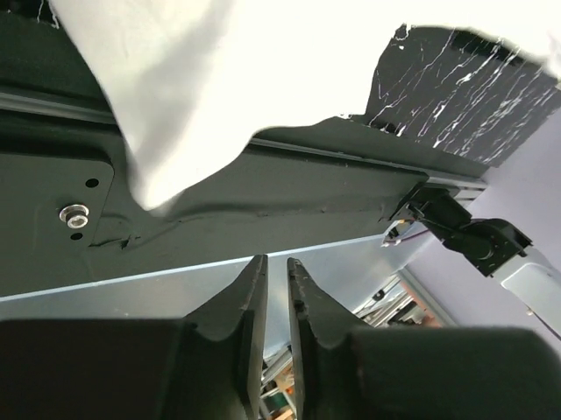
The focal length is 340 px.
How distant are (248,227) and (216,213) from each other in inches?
1.99

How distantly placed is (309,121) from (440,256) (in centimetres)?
71.2

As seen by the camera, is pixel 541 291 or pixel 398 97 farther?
pixel 541 291

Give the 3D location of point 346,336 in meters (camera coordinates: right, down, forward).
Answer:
(0.006, 0.012, 0.033)

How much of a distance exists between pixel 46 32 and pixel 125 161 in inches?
2.83

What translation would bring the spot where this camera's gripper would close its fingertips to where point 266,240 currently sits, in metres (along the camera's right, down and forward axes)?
(-0.014, 0.008, 0.198)

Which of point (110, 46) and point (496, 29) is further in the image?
point (496, 29)

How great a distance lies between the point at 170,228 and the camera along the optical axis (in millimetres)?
246

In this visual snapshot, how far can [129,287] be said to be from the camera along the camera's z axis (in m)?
0.272

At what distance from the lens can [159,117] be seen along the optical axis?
0.176 meters

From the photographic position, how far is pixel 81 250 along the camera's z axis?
212 millimetres

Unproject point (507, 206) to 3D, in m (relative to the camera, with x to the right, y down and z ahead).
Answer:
(0.502, -0.016, 0.751)

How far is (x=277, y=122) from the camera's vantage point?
0.768 ft

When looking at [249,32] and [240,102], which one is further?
[240,102]

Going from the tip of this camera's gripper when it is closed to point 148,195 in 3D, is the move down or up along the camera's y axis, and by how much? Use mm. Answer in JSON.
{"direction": "up", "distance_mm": 30}

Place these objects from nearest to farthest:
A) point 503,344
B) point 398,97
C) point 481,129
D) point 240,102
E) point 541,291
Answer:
point 503,344, point 240,102, point 398,97, point 541,291, point 481,129

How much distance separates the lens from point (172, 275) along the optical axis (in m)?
0.295

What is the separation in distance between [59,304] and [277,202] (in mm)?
183

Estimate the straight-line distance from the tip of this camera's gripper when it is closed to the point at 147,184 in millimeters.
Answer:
94

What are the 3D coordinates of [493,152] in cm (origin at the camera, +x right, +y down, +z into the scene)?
(37.9, -10.9, 60.7)

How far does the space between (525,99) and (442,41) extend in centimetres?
31.8

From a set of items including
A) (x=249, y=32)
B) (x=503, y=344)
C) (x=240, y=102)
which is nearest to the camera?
(x=503, y=344)

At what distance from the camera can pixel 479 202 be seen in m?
0.790

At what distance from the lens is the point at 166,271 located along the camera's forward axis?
283mm

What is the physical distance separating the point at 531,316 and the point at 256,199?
2.382 ft

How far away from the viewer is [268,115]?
0.224m

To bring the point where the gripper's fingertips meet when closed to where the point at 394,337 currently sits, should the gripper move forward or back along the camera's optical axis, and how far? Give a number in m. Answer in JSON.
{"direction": "back", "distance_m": 0.117}
